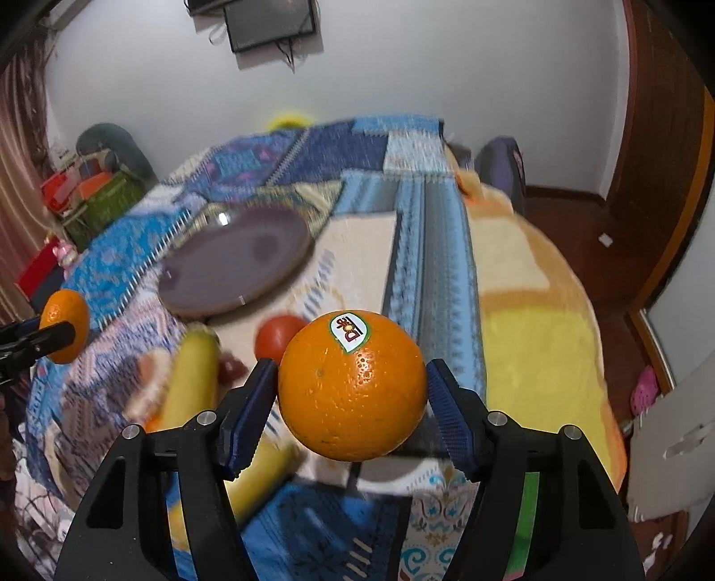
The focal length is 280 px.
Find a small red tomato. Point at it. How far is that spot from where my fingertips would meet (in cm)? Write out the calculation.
Where the fingertips would meet: at (352, 372), depth ≈ 12.9 cm
Small red tomato: at (274, 335), depth ≈ 18.8 cm
Ahead = object depth - fingertip depth = 18.8 - 12.9 = 5.9 cm
Right of the fingertips ≈ -5.4 cm
Down from the fingertips ≈ -0.9 cm
Straight-line distance = √(ahead² + right² + down²) = √(5.9² + (-5.4)² + (-0.9)²) = 8.0 cm
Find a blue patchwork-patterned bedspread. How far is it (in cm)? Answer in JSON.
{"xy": [388, 160], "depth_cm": 44.5}
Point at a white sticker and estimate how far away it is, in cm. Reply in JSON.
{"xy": [351, 331], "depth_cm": 10.2}
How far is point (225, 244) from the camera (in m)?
0.328
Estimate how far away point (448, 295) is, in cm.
23.9
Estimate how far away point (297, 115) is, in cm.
111.8
